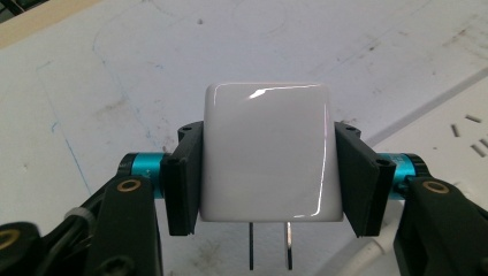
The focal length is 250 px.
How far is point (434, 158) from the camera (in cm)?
13.2
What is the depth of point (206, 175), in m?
0.077
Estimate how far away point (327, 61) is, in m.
0.200
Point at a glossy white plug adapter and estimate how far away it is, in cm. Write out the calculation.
Pixel: (269, 181)
Endpoints: (271, 83), (271, 221)
Span in pixels = 221 − 83 = 138 px
Actual span ≈ 4.4 cm
Distance from the camera = focal length × actual span ÷ span in pixels = 250 × 4.4 ÷ 138 = 8.0 cm
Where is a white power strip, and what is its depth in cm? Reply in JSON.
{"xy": [444, 137], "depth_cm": 13.7}
